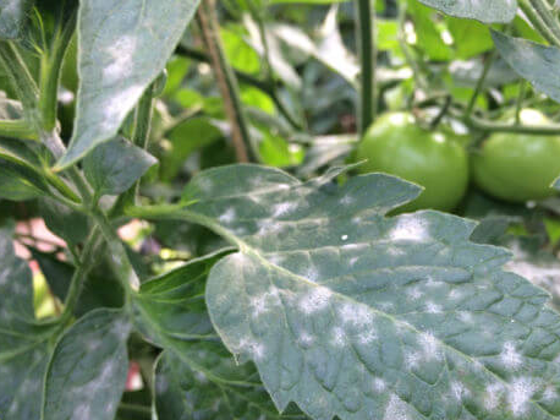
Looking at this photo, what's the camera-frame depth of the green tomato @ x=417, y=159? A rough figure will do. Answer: about 42 centimeters
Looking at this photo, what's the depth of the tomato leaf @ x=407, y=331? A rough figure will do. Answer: about 26 centimeters
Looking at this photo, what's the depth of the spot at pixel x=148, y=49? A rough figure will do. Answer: about 24 centimeters
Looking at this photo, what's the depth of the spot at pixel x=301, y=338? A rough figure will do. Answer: about 27 centimeters
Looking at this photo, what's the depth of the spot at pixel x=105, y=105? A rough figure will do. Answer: about 23 centimeters
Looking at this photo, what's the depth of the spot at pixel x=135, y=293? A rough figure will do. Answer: about 31 centimeters
